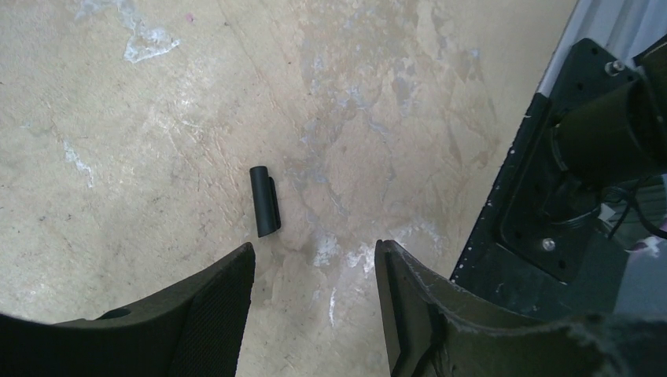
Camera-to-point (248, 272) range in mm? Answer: 127
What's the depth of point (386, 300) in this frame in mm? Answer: 129
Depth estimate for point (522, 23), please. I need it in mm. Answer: 285
